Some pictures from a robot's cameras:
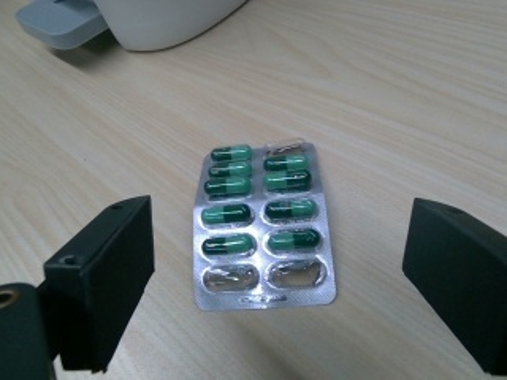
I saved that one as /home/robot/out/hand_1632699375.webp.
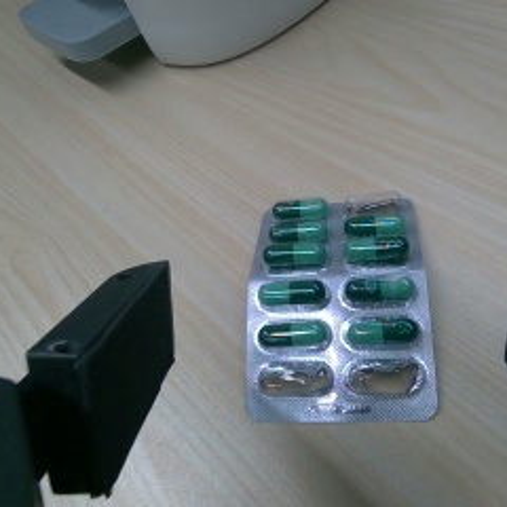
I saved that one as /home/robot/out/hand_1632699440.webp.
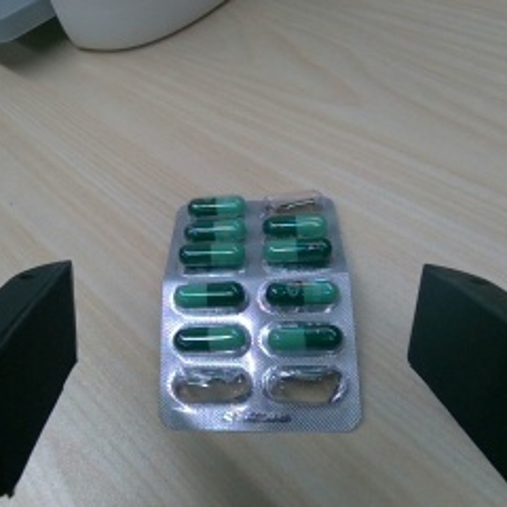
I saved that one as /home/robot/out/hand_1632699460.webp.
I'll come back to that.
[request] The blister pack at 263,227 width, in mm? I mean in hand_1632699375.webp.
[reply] 57
